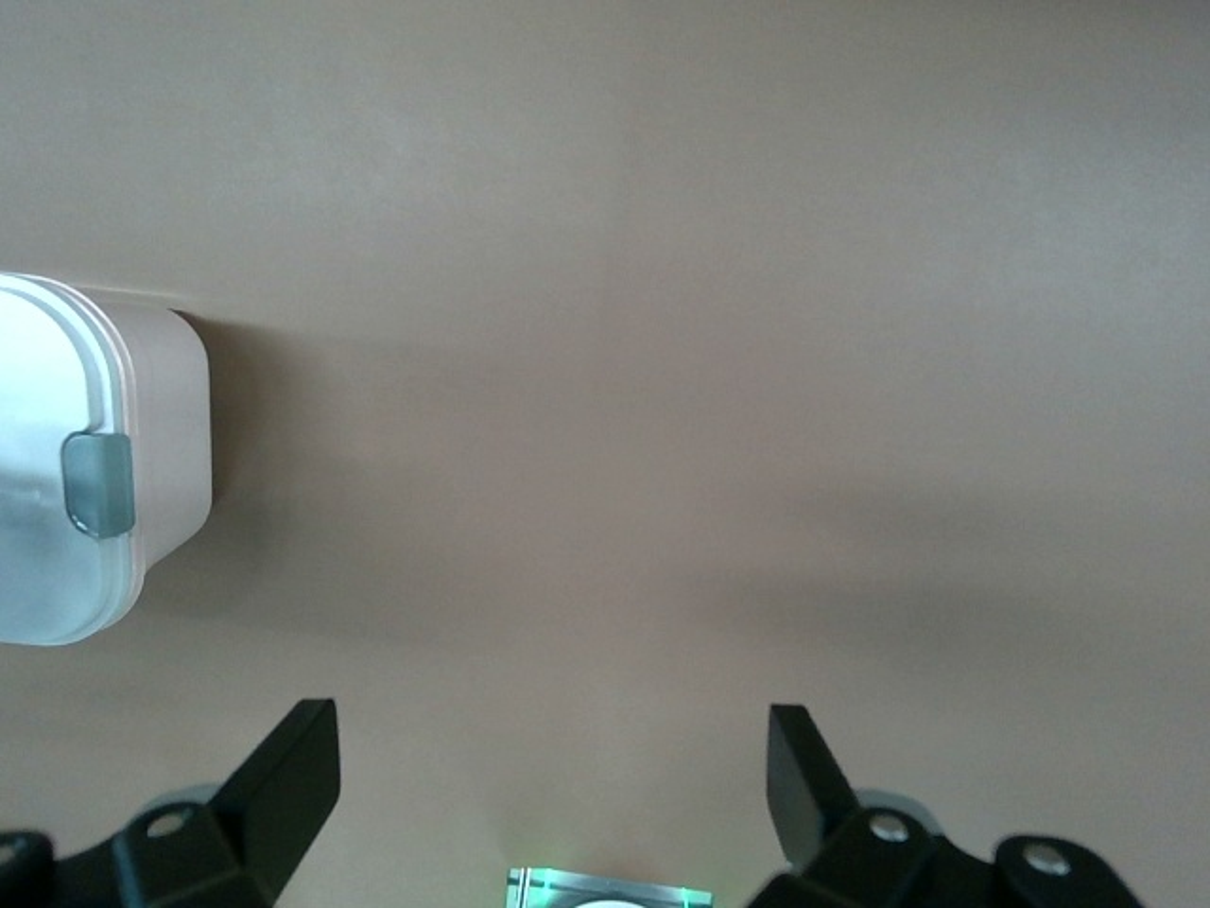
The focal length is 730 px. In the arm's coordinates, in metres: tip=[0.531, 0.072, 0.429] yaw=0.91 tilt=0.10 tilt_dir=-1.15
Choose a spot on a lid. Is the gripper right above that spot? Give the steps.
Lid: pixel (69, 547)
Where the gripper would land: (615, 423)
Gap right in the image: about -0.342 m
Gap up in the image: about -0.053 m
Image right, in the arm's axes = (cos(yaw), sin(yaw)) = (cos(0.91), sin(0.91)) = (0.614, 0.790)
Image up, in the arm's axes = (-sin(yaw), cos(yaw)) = (-0.790, 0.614)
Move = gap right * image right + gap up * image up = -0.342 * (0.614, 0.790) + (-0.053) * (-0.790, 0.614) = (-0.168, -0.303) m
New position = tip + move = (0.531, 0.072) + (-0.168, -0.303) = (0.363, -0.231) m
Distance to move = sqrt((-0.168)^2 + (-0.303)^2) = 0.346 m
Lined up (within 0.02 m)? 0.346 >= 0.02, so no
